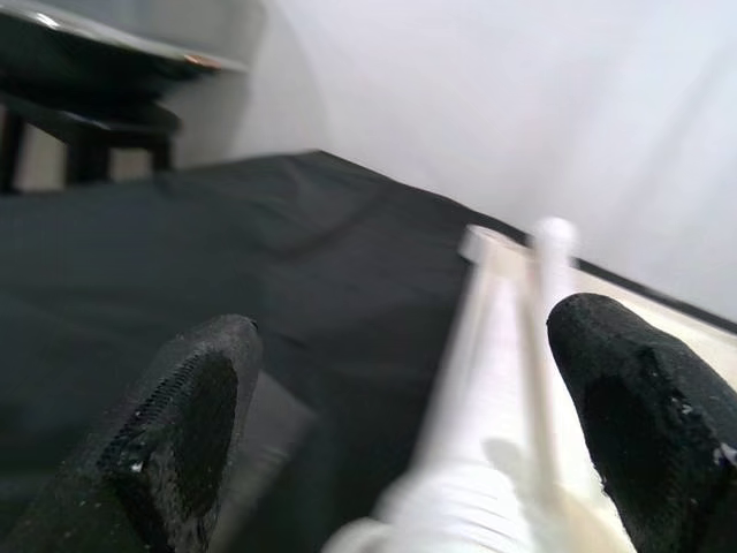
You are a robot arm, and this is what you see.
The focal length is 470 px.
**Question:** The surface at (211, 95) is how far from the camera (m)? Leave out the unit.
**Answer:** 0.851

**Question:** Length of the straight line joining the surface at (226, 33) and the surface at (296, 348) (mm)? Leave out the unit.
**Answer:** 687

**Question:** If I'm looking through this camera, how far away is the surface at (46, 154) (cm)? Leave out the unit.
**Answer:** 82.1

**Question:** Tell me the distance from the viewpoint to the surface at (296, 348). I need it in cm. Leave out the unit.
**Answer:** 23.8

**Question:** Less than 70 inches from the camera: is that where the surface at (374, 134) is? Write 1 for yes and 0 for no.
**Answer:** 1

